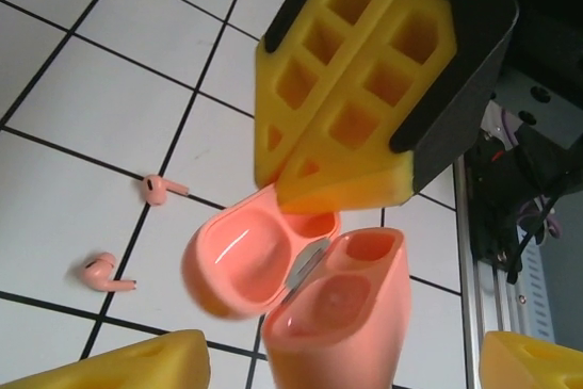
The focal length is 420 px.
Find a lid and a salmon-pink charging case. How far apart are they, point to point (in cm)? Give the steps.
Lid: at (252, 254), depth ~ 9.4 cm
Salmon-pink charging case: at (333, 293), depth ~ 9.3 cm
Gap across the image ~ 2.0 cm
Depth gap = 9.4 - 9.3 = 0.1 cm
Straight-line distance = sqrt(gap across the image**2 + depth gap**2) = sqrt(2.0**2 + 0.1**2) = 2.0 cm
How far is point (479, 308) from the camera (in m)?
0.421
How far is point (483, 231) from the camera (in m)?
0.472
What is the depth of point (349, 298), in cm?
9.0
